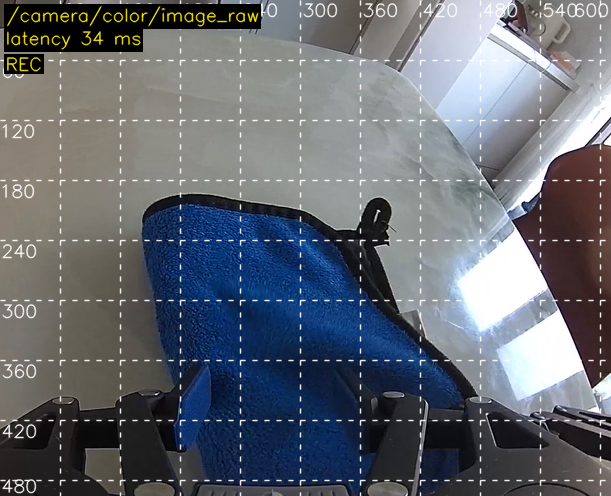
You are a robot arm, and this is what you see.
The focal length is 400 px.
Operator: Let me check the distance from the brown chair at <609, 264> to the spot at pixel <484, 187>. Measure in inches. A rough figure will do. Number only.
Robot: 17
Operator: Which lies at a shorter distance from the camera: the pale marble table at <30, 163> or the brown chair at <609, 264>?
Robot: pale marble table
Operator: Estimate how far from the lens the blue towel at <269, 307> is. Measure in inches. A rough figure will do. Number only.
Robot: 8
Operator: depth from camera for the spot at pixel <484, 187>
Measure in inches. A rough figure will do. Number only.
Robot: 17
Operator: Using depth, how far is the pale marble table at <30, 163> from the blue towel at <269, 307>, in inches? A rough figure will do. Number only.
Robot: 8
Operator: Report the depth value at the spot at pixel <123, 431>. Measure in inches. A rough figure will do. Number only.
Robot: 3
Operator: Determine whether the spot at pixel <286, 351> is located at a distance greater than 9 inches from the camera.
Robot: no
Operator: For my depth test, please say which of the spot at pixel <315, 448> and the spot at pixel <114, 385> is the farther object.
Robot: spot at pixel <114, 385>
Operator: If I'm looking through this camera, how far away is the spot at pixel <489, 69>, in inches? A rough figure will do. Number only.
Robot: 57
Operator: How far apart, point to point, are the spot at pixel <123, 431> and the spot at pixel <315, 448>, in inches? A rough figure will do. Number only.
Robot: 4
